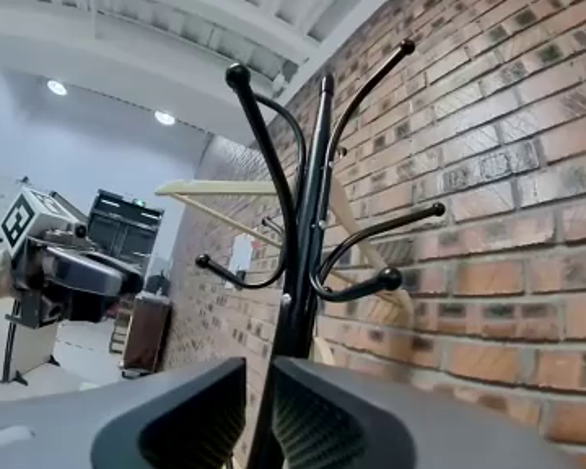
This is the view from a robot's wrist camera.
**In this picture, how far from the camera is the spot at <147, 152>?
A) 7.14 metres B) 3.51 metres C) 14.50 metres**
B

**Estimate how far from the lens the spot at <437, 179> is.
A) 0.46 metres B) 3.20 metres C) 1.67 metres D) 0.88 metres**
A

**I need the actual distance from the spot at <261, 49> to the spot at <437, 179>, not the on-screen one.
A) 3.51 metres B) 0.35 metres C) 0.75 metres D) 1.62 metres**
D

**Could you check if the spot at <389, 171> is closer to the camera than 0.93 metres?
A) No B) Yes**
B

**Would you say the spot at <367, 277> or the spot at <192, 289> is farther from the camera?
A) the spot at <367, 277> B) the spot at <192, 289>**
B

